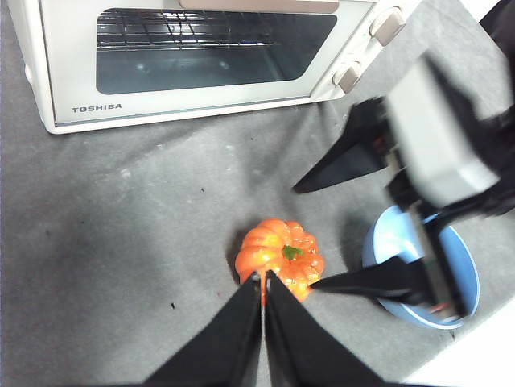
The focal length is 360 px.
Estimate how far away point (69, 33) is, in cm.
24.6
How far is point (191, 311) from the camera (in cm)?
32.6
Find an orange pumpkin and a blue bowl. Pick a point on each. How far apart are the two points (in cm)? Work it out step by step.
Orange pumpkin: at (278, 246), depth: about 33.6 cm
Blue bowl: at (392, 237), depth: about 45.6 cm
Gap in the image plane: about 14.7 cm
Depth gap = 45.6 - 33.6 = 12.0 cm
Total distance = sqrt(gap in the image plane^2 + depth gap^2) = sqrt(14.7^2 + 12.0^2) = 19.0 cm
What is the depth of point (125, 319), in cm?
30.3
